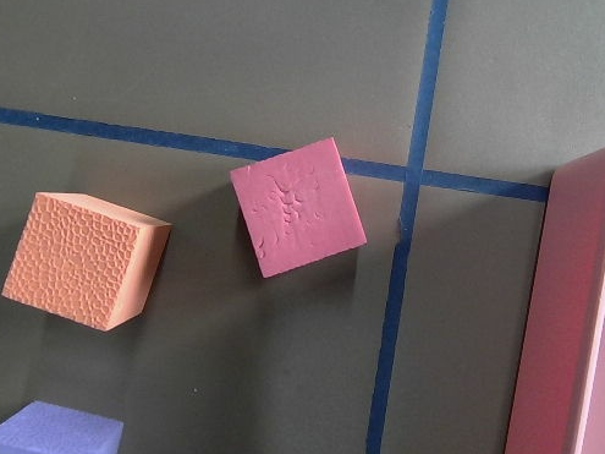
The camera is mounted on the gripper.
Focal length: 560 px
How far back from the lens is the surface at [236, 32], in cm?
Looks like 36.3 cm.
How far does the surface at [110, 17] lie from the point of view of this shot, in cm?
Estimated at 36.5 cm.
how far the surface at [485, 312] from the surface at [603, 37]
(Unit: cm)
19.3 cm
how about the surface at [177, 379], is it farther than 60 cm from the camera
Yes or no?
no
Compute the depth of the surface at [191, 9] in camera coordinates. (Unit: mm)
Looks like 363 mm.
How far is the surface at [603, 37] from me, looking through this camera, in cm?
About 35.4 cm.
